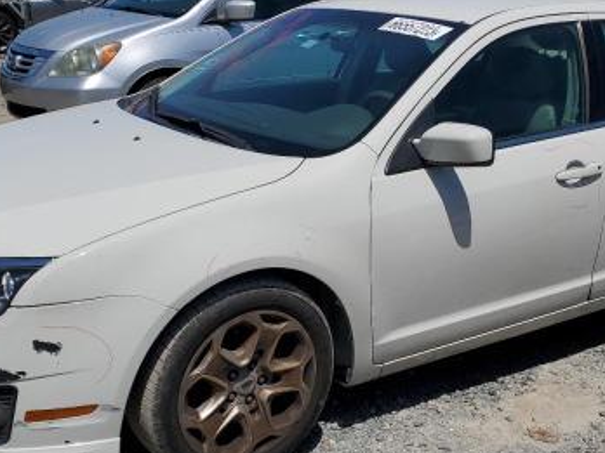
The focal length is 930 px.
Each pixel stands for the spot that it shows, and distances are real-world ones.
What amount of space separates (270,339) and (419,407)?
3.31 ft

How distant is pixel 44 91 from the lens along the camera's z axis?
7.59 m

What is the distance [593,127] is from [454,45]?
29.7 inches

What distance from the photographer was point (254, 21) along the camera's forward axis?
7897 mm

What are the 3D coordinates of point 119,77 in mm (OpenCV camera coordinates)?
(-1448, -1180, 7352)

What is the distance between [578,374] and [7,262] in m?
2.66

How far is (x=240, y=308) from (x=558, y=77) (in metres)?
1.80

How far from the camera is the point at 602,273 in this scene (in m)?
4.03

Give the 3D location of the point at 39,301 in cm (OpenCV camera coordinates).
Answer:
(-77, 22, 270)

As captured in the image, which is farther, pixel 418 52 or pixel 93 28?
pixel 93 28

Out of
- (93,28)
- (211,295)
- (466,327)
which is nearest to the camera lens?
(211,295)

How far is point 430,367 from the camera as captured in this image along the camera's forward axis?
4209mm

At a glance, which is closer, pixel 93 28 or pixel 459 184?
pixel 459 184

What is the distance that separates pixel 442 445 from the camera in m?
3.55

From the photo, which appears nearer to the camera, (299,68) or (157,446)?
(157,446)

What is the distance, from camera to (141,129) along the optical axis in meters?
3.71

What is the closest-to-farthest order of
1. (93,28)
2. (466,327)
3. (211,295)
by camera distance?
1. (211,295)
2. (466,327)
3. (93,28)

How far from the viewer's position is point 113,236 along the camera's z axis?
281cm

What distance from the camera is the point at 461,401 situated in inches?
153

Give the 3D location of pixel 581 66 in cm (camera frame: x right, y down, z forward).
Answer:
(118, -68, 393)

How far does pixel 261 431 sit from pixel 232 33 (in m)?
5.15

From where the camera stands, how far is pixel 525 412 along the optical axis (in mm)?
3836

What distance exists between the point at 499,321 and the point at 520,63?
1056 mm
